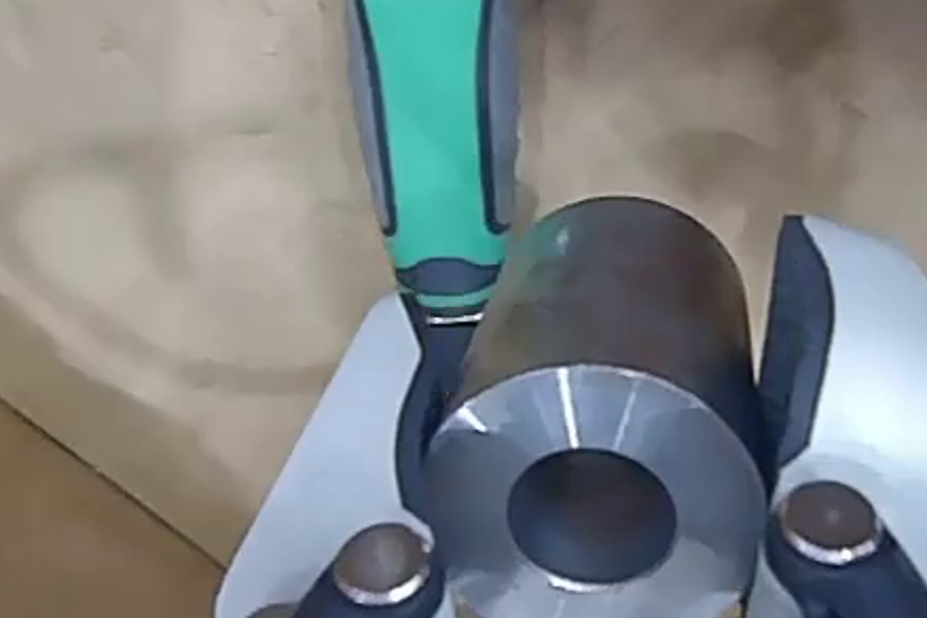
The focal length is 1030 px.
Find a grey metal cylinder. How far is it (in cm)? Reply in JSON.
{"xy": [595, 492], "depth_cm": 10.8}
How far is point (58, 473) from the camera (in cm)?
22.7
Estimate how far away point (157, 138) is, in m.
0.21
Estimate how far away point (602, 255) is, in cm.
11.6
